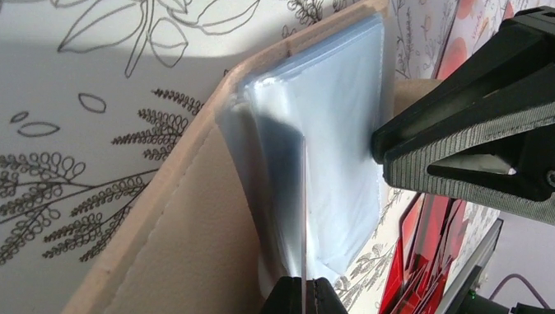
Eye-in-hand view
Can you tell me whether the spot at pixel (447, 184) or the spot at pixel (244, 303) is closer to the camera?

the spot at pixel (244, 303)

In terms of distance to the camera, which is greater: the spot at pixel (234, 214) or the spot at pixel (547, 76)?

the spot at pixel (547, 76)

What's the as-the-crow-flies distance from the spot at pixel (234, 214) to the spot at pixel (347, 239) in cm?

roughly 6.5 centimetres

quick check: the spot at pixel (121, 297) or the spot at pixel (451, 91) closer to cam?

the spot at pixel (121, 297)

Give me the range from the camera to the spot at pixel (347, 239). I need it in cm.

roughly 14.5 centimetres

